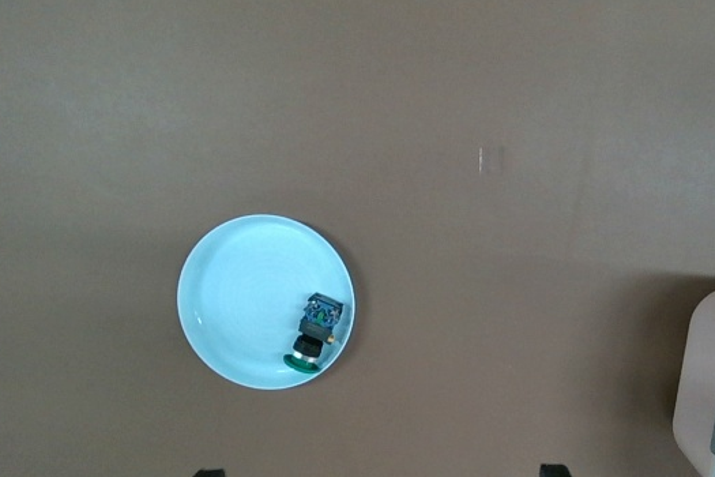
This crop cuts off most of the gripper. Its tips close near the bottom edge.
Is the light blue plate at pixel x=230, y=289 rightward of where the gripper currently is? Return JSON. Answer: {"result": false}
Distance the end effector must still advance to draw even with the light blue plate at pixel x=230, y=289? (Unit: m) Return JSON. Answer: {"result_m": 0.398}
